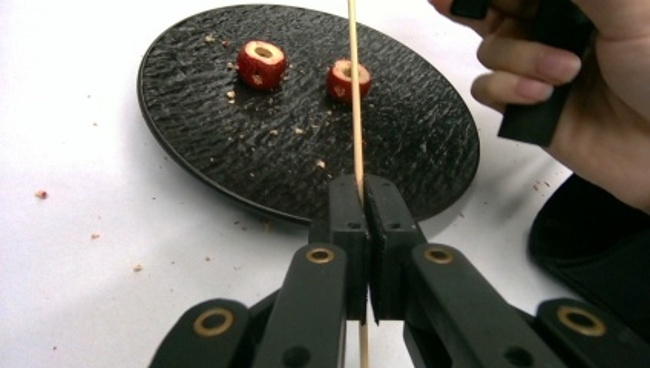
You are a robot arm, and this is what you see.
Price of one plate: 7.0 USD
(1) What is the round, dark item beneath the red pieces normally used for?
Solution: It is a plate, which is normally used for holding or serving food.
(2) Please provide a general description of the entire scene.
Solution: A black gripper holds a thin, light-coloured stick upright in front of a round, black, textured plate. Two red pieces with hollowed centres rest on the plate, and small crumbs are scattered over the plate and the white surface around it. A hand holding a black object is visible at the upper right.
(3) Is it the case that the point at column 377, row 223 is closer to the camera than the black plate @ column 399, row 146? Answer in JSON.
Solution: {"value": true}
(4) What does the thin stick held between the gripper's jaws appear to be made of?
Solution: Wood or bamboo.
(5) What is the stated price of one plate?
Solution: 7.0 USD
